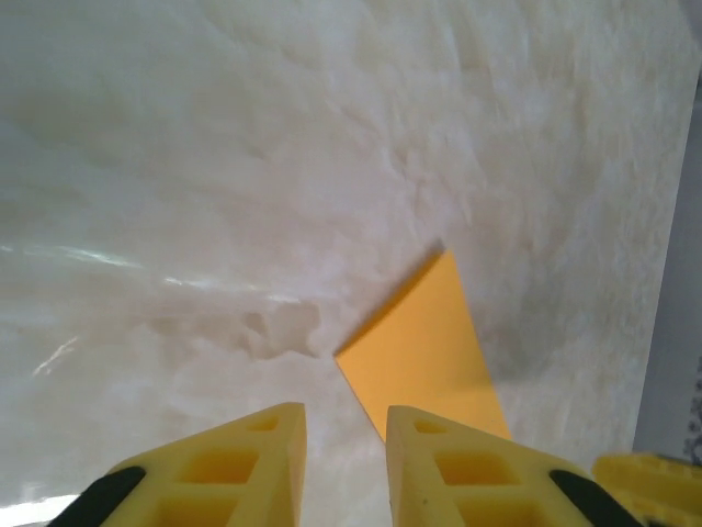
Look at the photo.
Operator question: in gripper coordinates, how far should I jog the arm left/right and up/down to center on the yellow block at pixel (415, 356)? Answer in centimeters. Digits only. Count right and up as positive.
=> 4.0, -8.6
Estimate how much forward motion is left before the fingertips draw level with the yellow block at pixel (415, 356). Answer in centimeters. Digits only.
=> 13.6
